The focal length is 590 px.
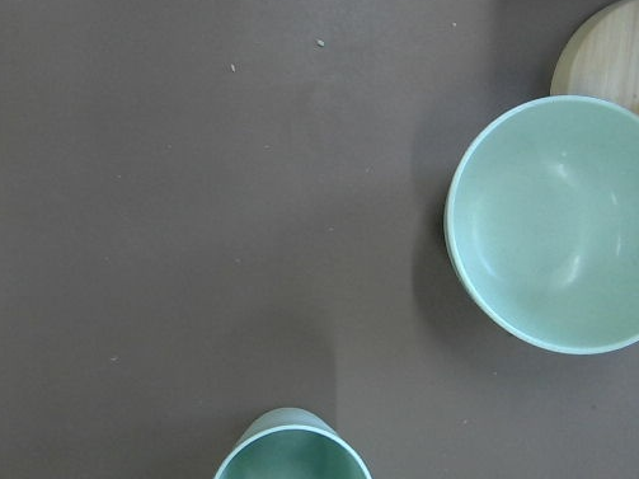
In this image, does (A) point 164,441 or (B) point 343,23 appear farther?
(B) point 343,23

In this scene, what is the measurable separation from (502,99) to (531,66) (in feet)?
0.096

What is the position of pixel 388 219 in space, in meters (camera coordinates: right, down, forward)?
(0.042, -0.013, 0.360)

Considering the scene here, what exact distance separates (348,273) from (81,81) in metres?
0.201

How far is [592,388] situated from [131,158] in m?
0.310

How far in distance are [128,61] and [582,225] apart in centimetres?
29.2

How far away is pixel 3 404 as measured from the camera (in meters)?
0.336

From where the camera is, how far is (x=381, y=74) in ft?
1.197

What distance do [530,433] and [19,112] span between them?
1.188ft

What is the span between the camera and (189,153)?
35.3cm

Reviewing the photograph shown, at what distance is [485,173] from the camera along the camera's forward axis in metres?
0.346

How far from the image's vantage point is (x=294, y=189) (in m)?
0.357

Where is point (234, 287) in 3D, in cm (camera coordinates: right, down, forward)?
(-5.1, 2.9, 35.0)

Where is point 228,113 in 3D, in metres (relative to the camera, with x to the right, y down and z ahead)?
(-0.056, -0.077, 0.356)

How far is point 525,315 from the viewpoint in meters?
0.335

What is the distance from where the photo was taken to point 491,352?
1.179 ft

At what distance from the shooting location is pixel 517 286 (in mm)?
353

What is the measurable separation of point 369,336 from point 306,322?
1.50 inches

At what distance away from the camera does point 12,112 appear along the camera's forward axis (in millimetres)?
347

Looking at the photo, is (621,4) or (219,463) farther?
(621,4)
